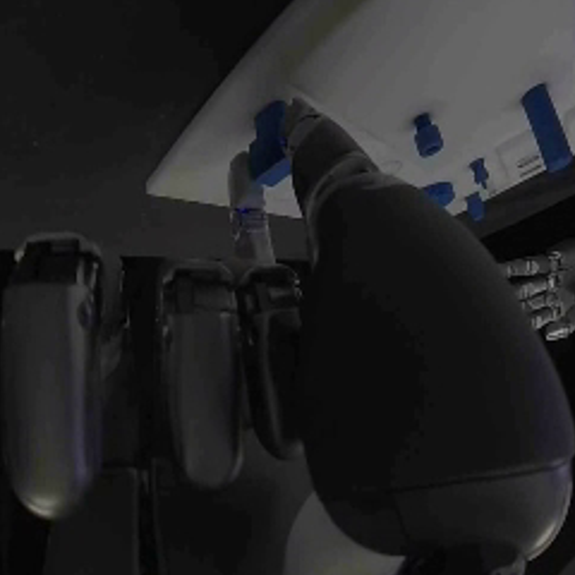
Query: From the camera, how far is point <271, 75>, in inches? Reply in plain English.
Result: Point <271, 75> sits 4.6 inches from the camera.
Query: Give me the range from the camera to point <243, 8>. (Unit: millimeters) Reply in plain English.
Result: Point <243, 8> has a depth from the camera of 92 millimeters.
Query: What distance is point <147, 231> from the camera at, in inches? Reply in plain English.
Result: Seen from the camera, point <147, 231> lies at a depth of 9.5 inches.
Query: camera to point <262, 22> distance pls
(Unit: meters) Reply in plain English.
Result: Looking through the camera, point <262, 22> is about 0.099 meters away.
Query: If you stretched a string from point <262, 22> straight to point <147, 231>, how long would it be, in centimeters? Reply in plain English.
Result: The actual distance between point <262, 22> and point <147, 231> is close to 18.0 centimeters.
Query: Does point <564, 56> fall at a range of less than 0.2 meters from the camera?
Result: yes
